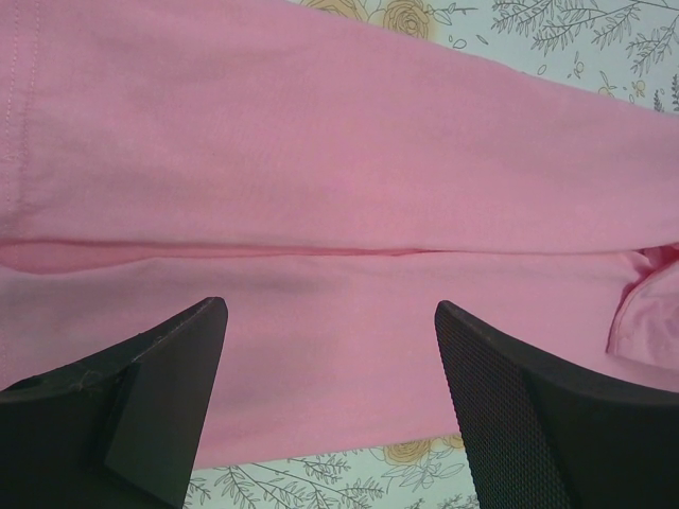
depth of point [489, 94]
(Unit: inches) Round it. 9 in from the camera.
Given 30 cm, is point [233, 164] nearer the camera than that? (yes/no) yes
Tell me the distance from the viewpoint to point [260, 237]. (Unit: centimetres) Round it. The depth is 21 cm.
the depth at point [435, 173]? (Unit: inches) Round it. Roughly 9 in from the viewpoint.
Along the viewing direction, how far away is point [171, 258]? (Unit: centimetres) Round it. Roughly 19 cm.
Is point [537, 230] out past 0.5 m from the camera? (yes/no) no
